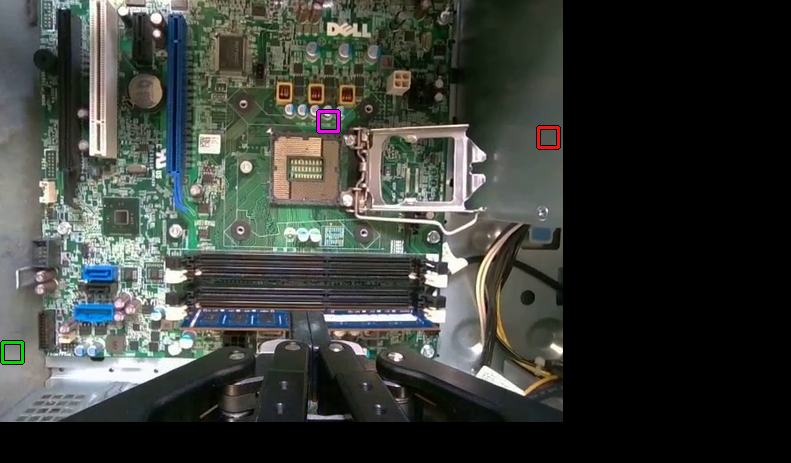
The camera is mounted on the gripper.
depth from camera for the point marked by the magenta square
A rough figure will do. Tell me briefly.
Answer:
Around 208 millimeters.
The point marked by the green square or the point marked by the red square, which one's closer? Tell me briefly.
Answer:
The point marked by the red square is closest.
